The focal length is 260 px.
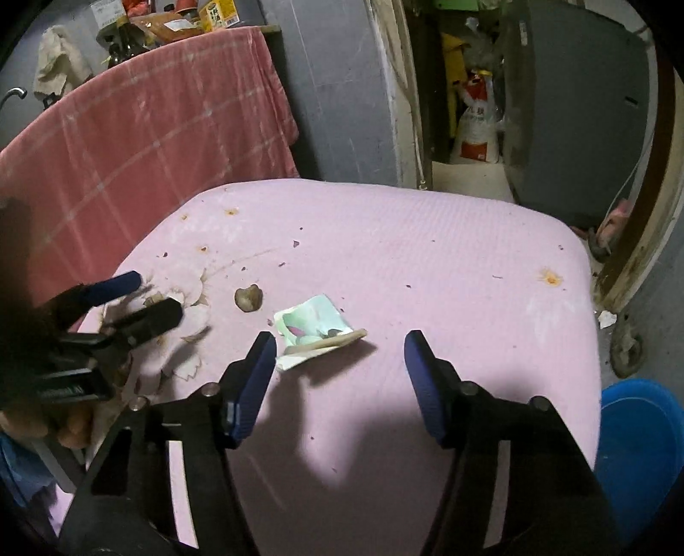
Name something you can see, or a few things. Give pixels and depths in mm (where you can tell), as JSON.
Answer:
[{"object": "pink flowered cloth", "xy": [426, 256], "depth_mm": 154}, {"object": "white-and-red sack", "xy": [477, 128], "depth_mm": 1064}, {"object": "crumpled green-and-white wrapper", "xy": [314, 330], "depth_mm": 139}, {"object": "small brown shell-like scrap", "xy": [248, 296], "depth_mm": 162}, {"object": "blue bucket", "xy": [638, 436]}]

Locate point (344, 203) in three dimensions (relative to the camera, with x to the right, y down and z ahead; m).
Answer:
(0.006, -0.058, 0.220)

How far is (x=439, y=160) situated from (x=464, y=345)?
1.382 meters

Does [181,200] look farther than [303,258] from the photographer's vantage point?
Yes

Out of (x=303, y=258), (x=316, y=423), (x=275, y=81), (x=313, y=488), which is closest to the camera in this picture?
(x=313, y=488)

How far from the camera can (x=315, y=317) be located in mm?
145

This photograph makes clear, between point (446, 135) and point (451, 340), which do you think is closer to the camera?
point (451, 340)

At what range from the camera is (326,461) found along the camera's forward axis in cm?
8.7

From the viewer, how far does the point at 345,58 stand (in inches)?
15.86

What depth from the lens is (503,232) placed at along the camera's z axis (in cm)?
15.0

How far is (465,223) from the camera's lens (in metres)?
0.166

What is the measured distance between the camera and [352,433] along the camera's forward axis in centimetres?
9.5

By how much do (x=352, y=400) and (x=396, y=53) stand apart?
1.816 ft

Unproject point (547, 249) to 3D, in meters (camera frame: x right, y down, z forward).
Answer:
(0.136, -0.014, 0.129)

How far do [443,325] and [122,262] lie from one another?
36.1 cm

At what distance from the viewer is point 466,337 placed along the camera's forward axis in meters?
0.111

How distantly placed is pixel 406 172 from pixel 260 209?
0.441 metres

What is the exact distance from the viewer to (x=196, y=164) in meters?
0.343
